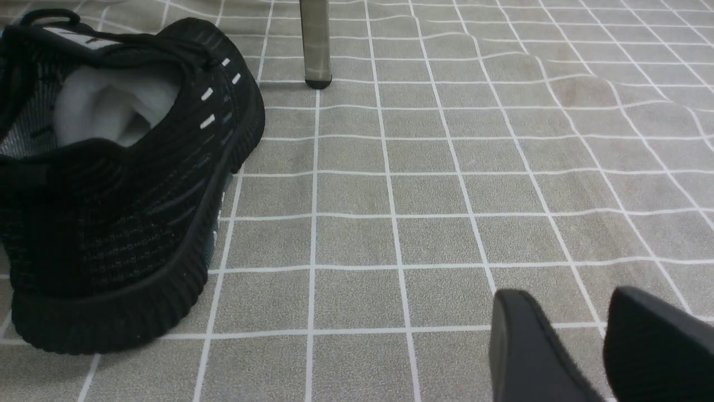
The direct distance between the shelf leg near [316, 49] and the point at [63, 154] works out to 8.7 in.
Looking through the camera, the shelf leg near [316, 49] is about 14.8 in away.
From the viewpoint of this photo, the point at [384, 53] is 17.8 in away.
Relative to the camera, the point at [138, 17] sits at a depth of 19.4 in.
Along the camera's viewing axis, the point at [237, 63] is 12.8 in out.
